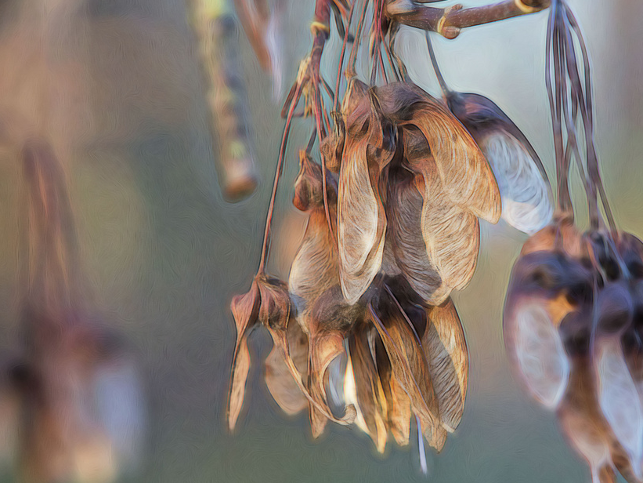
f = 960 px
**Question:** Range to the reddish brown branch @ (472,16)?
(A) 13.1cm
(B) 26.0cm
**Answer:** A

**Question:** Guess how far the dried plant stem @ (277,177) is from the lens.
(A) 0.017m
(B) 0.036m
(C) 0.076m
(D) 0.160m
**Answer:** D

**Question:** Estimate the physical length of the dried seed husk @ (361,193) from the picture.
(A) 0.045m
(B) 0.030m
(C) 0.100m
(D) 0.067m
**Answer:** B

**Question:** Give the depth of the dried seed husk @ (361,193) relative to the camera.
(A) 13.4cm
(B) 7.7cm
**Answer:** A

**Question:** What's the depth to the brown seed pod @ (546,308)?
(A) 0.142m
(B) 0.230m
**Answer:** A

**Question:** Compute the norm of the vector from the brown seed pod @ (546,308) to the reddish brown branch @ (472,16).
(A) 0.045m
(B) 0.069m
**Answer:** A

